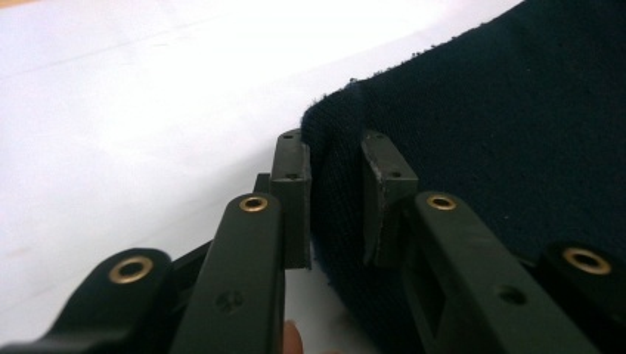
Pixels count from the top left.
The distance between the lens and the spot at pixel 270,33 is 183 mm.
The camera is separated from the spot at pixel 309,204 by 86 mm.
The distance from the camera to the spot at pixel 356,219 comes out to 98 mm.
